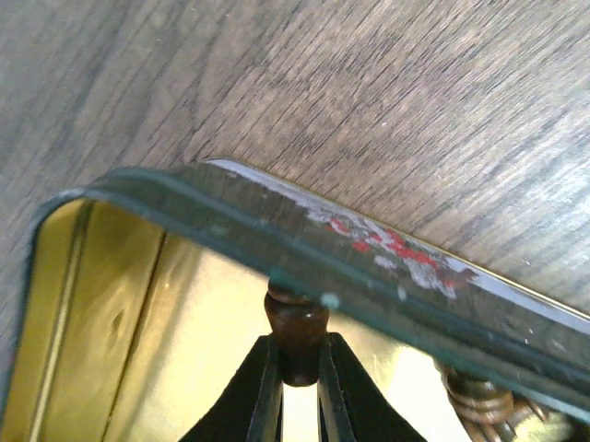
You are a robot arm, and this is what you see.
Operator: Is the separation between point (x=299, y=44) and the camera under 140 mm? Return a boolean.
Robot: true
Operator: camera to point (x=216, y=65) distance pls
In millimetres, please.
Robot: Estimated at 98 mm.
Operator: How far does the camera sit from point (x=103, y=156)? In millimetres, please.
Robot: Close to 111 mm.
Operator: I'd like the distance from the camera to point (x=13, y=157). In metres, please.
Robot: About 0.117 m from the camera.
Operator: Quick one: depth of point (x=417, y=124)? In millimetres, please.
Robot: Maybe 93 mm.
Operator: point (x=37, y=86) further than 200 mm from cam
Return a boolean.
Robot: false
